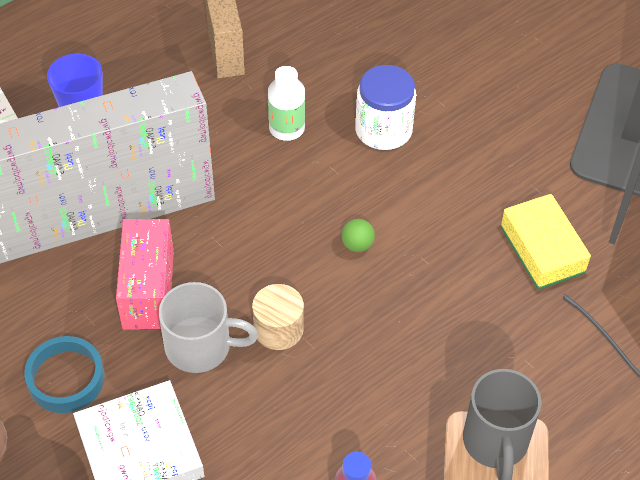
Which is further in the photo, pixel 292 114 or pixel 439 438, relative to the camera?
pixel 292 114

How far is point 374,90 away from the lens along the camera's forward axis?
170.8 cm

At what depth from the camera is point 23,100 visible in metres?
1.816

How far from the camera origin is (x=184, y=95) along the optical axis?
61.67 inches

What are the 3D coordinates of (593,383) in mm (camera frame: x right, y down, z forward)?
(331, 173, 1566)

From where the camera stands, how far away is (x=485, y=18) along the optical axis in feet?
6.294

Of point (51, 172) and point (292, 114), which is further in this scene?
point (292, 114)

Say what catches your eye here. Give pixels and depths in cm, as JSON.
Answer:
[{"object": "mug", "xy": [198, 319], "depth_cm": 160.7}, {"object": "bottle", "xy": [286, 105], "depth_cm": 172.0}]

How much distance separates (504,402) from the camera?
1327mm

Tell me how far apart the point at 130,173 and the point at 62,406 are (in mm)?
300

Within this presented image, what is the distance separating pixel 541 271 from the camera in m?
1.613

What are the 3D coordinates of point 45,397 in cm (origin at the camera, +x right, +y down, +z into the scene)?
(-32.2, 18.5, 152.0)

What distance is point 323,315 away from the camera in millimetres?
1618

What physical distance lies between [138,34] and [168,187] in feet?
1.098

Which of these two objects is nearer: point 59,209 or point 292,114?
point 59,209

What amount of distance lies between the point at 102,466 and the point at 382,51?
751 millimetres

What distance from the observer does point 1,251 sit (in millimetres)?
1638

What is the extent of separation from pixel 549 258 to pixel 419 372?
0.222 metres
